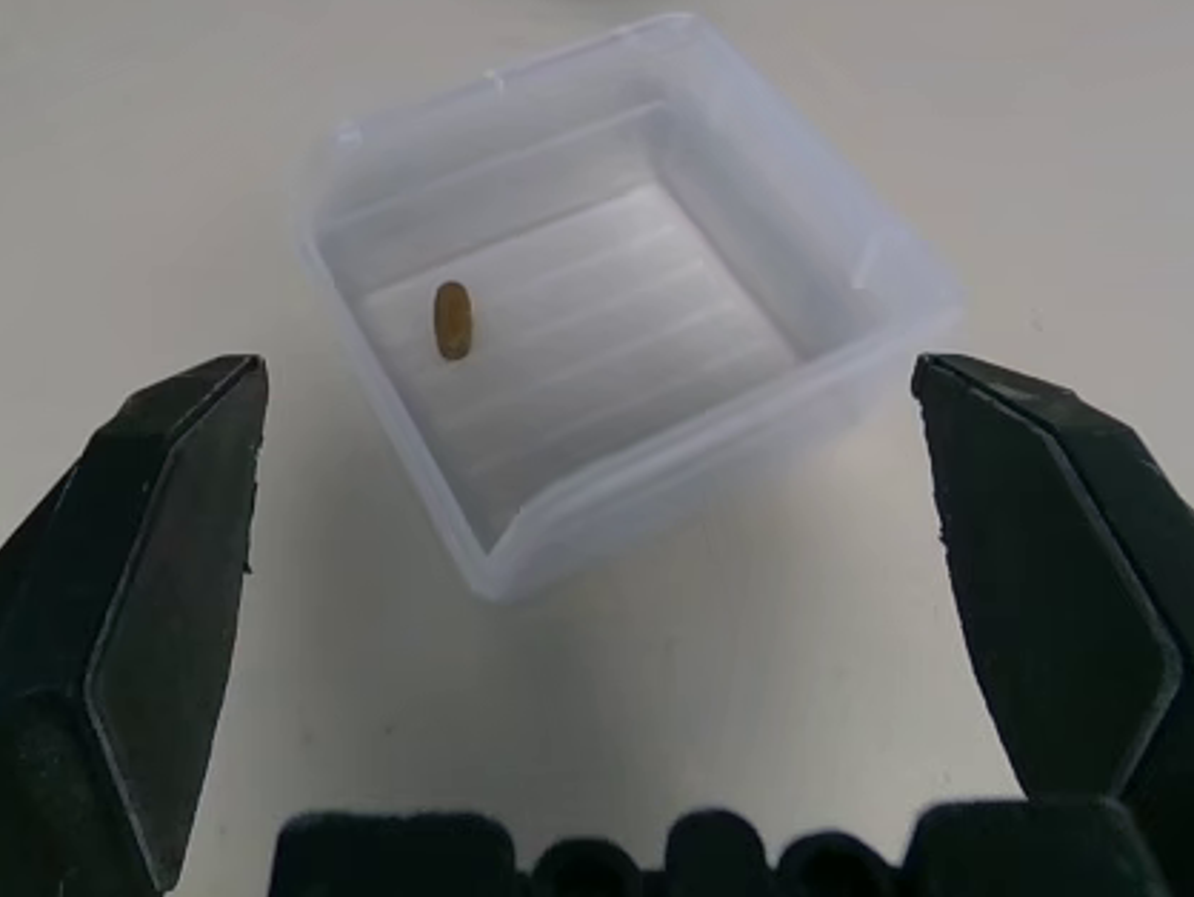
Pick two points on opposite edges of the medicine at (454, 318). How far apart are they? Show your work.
True size ≈ 1.8 cm
Endpoints: (454, 284), (454, 361)
Size in pixels = 361 - 284 = 77 px
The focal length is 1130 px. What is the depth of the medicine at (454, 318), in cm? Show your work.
Distance = focal length * true size / size in pixels = 1130 * 1.8 / 77 = 26.4 cm
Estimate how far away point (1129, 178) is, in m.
0.30
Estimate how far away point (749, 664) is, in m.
0.22
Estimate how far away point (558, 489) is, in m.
0.22
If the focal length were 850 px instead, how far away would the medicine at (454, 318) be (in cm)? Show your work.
Distance = focal length * true size / size in pixels = 850 * 1.8 / 77 = 19.9 cm
